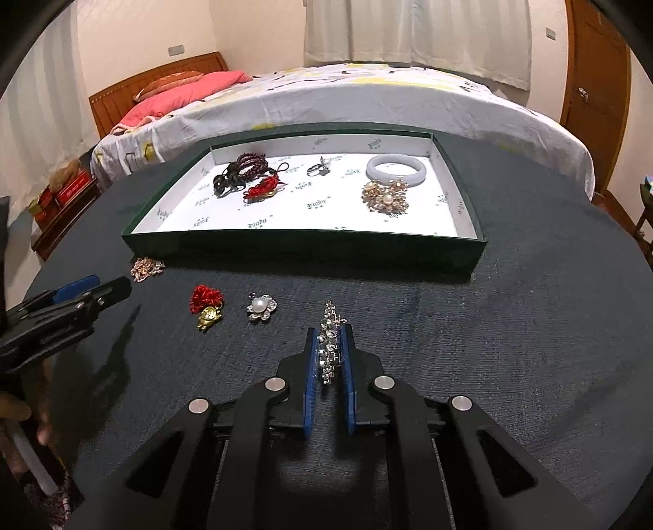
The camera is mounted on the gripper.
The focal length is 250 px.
* **distance from camera to the point at x=436, y=190:** 0.235 m
* **the silver brooch at pixel x=330, y=347 camera distance:** 0.122 m
* **distance from the silver brooch at pixel x=330, y=347 to the dark bench at pixel x=509, y=347:** 0.114 m
* **the bed at pixel x=367, y=97 z distance from camera:** 0.435 m
* **the bed at pixel x=367, y=97 to the point at x=128, y=187 straight line:** 0.543 m
